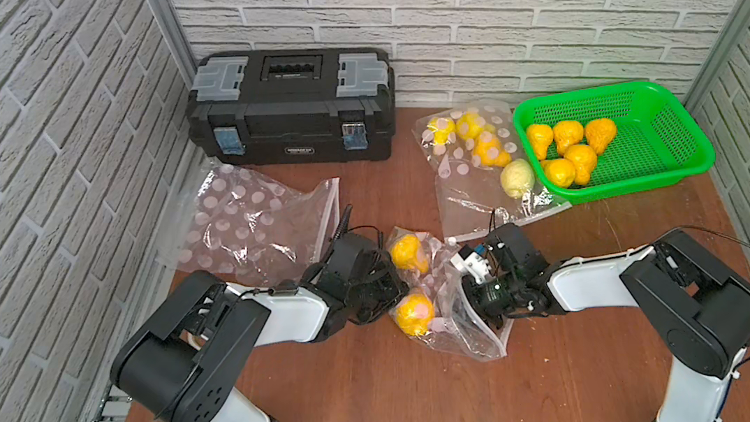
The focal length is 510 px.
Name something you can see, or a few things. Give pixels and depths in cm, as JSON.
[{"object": "black plastic toolbox", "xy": [278, 107], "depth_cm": 98.8}, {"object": "clear zip bag with pears", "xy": [468, 148], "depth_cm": 107.7}, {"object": "green plastic basket", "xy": [626, 137], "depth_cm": 116.4}]
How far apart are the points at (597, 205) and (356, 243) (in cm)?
55.1
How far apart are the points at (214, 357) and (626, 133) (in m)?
1.005
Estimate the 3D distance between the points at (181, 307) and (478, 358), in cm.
47.7
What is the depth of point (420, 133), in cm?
111.9
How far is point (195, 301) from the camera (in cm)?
49.2
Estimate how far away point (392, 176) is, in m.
1.114
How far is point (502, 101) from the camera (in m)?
1.184
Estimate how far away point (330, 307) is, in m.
0.677
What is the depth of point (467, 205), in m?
1.044
